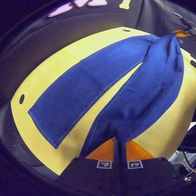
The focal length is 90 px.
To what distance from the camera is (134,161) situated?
0.06 meters

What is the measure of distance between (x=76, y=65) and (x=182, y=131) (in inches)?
17.76

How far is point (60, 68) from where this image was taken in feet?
1.15

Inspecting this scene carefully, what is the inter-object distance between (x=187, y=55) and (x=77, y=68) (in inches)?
25.37

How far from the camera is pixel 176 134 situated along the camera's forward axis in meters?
0.15

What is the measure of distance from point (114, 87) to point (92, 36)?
0.50 m

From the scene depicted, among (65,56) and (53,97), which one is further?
(65,56)

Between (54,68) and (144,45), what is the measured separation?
43.0 cm

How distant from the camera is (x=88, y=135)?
0.20m

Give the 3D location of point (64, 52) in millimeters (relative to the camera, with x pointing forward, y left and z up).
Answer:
(405, 206, 278)

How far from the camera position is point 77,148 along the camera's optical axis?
0.637ft

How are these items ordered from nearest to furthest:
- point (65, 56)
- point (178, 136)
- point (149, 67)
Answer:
point (178, 136) < point (149, 67) < point (65, 56)

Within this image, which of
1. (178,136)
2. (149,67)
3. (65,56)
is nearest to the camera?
(178,136)

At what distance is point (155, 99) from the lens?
17.9 centimetres

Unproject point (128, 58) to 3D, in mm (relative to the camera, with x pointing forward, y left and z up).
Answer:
(274, -104, 166)

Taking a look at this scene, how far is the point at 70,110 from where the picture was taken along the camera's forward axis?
242mm

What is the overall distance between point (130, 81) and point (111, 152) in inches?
7.88

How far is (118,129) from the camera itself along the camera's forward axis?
0.17m

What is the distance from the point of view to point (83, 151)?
17.8 centimetres

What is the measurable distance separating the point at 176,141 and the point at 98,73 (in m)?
0.34

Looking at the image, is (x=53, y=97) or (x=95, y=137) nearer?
(x=95, y=137)

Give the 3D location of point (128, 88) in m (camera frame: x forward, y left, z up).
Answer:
(0.214, -0.079, 0.029)

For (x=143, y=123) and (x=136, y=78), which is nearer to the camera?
(x=143, y=123)
